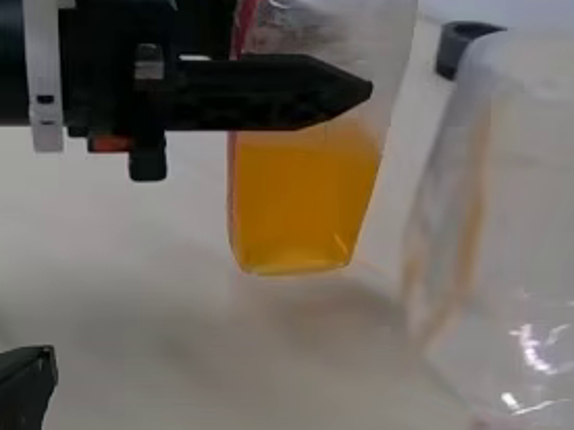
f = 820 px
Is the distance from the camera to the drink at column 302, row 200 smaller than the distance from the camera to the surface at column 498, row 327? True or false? False.
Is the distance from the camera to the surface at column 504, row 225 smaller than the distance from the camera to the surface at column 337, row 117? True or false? True.
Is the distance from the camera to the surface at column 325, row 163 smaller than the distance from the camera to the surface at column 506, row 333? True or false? False.
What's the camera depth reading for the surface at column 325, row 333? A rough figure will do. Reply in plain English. 36cm.
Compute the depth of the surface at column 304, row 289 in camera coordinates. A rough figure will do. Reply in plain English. Maybe 39cm.
